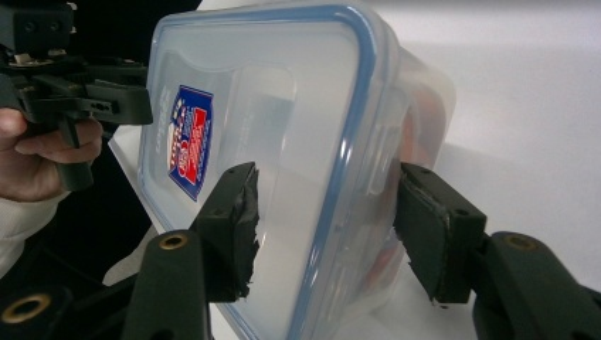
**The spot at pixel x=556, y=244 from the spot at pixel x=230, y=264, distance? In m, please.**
0.134 metres.

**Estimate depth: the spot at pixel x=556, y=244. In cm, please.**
12.6 centimetres.

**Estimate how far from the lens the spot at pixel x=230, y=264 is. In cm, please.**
7.0 centimetres.

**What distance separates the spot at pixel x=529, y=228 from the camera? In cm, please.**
13.3 centimetres.

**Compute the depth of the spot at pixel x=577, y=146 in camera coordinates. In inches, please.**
5.3 inches.

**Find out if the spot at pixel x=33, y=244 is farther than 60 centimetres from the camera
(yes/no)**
No.

